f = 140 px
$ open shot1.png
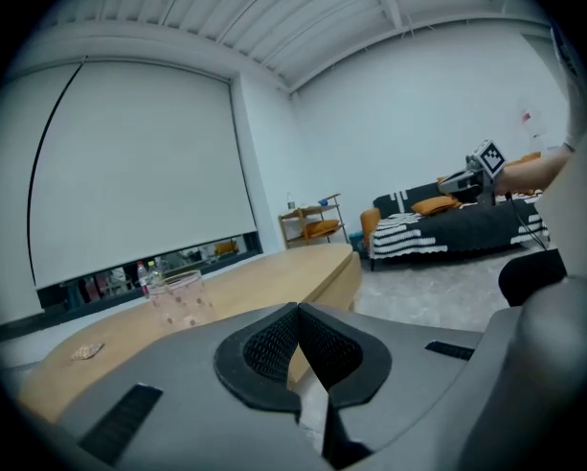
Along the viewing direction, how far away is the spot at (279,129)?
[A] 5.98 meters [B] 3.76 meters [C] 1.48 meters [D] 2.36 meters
C
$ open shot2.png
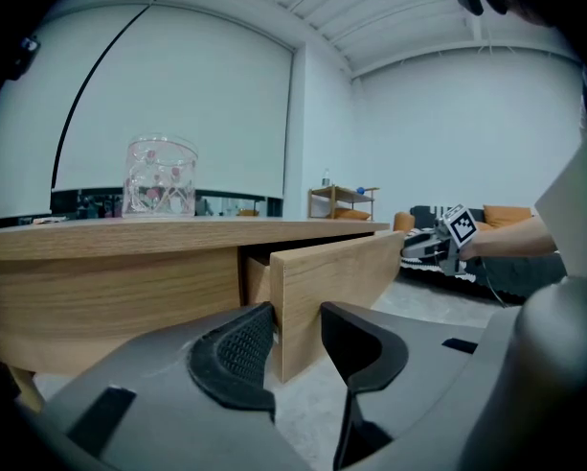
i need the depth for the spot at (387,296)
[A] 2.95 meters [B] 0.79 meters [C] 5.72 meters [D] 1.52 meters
B
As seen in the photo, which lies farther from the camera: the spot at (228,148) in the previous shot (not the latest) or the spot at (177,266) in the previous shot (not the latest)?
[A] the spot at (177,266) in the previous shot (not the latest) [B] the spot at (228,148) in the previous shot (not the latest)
B
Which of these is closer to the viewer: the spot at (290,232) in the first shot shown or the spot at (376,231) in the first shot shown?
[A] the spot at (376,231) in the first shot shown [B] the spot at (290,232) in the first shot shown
A
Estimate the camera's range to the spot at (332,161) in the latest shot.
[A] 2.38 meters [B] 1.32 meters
B
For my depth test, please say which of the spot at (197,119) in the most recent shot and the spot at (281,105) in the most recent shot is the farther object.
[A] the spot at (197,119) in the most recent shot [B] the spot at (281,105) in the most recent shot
B
